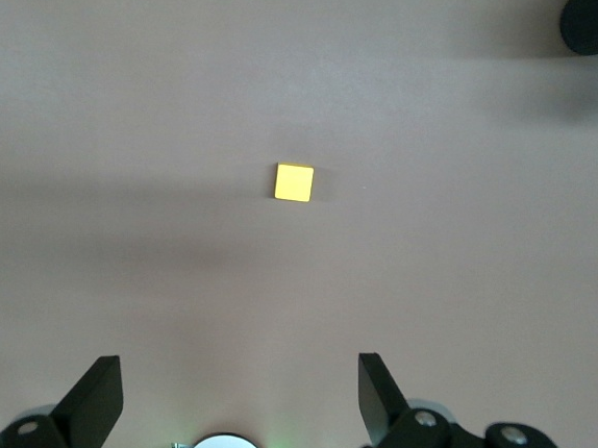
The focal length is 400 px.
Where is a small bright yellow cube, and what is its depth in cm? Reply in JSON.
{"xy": [293, 177], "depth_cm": 58.5}
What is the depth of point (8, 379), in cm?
70.4
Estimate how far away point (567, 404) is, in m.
0.695
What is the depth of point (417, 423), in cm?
10.3
